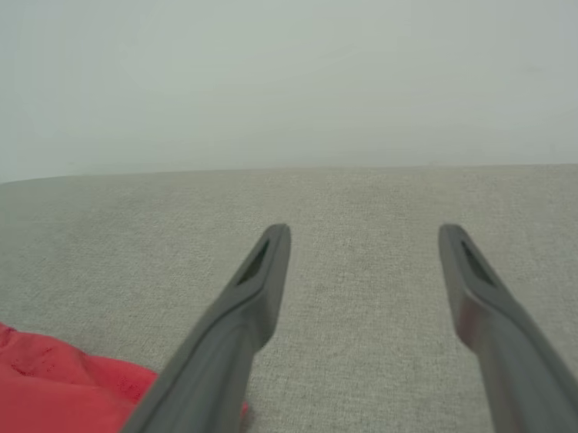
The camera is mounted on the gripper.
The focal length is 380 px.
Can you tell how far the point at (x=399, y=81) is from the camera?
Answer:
about 59.0 centimeters
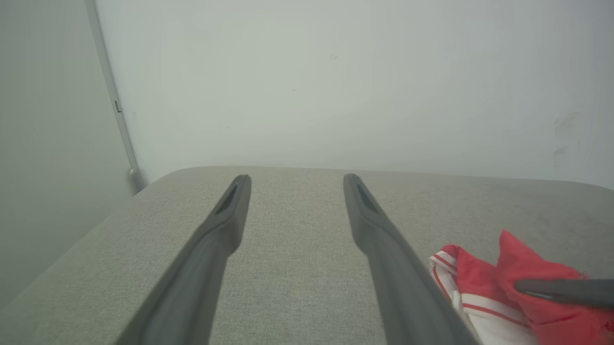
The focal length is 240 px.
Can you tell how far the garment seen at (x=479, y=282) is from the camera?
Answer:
about 22.9 centimeters
